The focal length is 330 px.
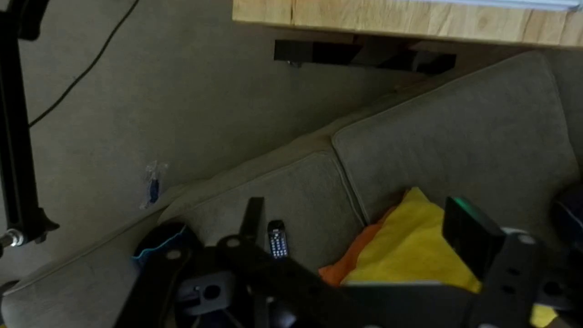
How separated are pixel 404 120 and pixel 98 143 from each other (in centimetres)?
123.5

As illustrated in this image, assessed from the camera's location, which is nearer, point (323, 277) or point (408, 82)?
point (323, 277)

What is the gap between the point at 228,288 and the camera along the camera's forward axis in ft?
0.375

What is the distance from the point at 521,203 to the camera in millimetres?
873

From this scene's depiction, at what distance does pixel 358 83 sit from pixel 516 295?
1.275 m

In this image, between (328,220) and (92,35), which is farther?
(92,35)

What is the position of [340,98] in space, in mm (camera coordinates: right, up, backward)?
(187, 263, -1307)

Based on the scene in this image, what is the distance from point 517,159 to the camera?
853 mm

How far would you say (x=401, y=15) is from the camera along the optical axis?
1.791 ft

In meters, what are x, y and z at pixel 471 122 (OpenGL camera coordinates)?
(0.450, 0.110, -0.843)

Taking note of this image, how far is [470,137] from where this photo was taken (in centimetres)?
85.0

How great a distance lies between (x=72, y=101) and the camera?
1.382 metres

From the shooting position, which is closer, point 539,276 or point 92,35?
point 539,276

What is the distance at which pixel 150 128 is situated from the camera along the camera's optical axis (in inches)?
54.17

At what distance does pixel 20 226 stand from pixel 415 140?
0.800 meters

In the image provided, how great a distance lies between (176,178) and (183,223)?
0.520 m

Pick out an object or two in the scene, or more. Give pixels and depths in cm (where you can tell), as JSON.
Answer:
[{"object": "orange pillow", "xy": [350, 254]}, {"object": "yellow pillow", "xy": [419, 246], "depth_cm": 72.5}]

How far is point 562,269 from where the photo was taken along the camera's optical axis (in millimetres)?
110
